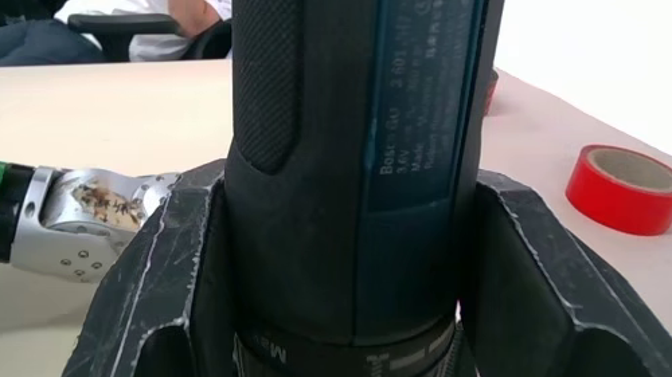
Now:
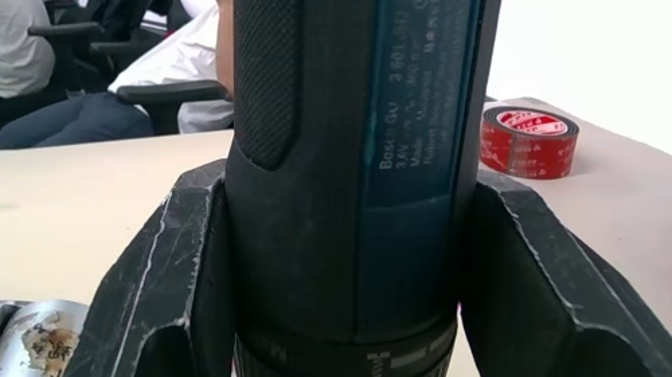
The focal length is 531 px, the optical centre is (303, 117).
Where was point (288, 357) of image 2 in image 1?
on the gripper
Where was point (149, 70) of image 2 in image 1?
[98, 0]
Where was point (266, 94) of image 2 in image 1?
on the gripper
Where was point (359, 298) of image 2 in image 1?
on the gripper
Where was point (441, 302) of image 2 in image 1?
on the gripper
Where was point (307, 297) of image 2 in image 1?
on the gripper
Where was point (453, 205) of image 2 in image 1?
on the gripper
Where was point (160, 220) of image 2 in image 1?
on the gripper
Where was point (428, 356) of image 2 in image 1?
on the gripper
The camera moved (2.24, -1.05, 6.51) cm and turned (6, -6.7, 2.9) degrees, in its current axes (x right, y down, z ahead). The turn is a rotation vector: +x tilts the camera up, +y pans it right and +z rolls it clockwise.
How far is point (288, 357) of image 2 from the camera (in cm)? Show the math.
Same point in image 1: it moves with the camera, so can't triangulate
Depth by eye ≈ 7.3 cm
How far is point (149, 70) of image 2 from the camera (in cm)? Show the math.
Same point in image 1: (98, 0)
Lens distortion: small
Without the rotation = (98, 0) rotated by (-6, 6.7, -2.9) degrees = (165, 69)
Shift in x = 165 - 149 = 16 px
Pixels from centre = 165 - 303 = -138 px
Depth = (focal length × move right - pixels from centre × move ahead) / shift = (531 × 2.24 - (-138) × 6.51) / 16 = (1189.44 - (-898.38)) / 16 = 2087.82 / 16 = 130.5 cm
